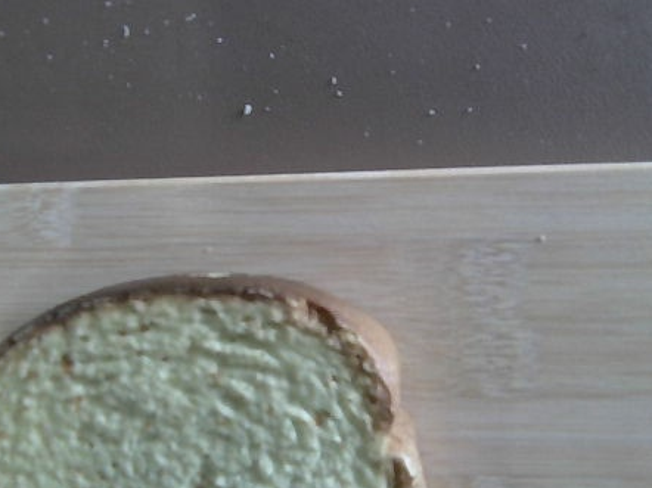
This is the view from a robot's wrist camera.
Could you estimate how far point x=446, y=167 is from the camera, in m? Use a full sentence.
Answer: Point x=446, y=167 appears at a camera distance of 0.180m.
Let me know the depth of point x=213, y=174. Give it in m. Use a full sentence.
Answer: Relative to the camera, point x=213, y=174 sits at a depth of 0.187m.
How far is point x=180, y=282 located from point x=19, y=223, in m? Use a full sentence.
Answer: In the real scene, point x=180, y=282 and point x=19, y=223 are separated by 0.052m, point to point.
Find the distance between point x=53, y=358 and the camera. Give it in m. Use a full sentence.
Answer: The estimated depth of point x=53, y=358 from the camera is 0.152m.
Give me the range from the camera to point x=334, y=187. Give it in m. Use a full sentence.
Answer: The distance between the lens and point x=334, y=187 is 0.166m.
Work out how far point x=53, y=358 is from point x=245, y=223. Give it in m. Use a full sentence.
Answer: The direct distance between point x=53, y=358 and point x=245, y=223 works out to 0.054m.
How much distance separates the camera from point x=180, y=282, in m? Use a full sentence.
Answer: The z-distance from the camera to point x=180, y=282 is 0.153m.
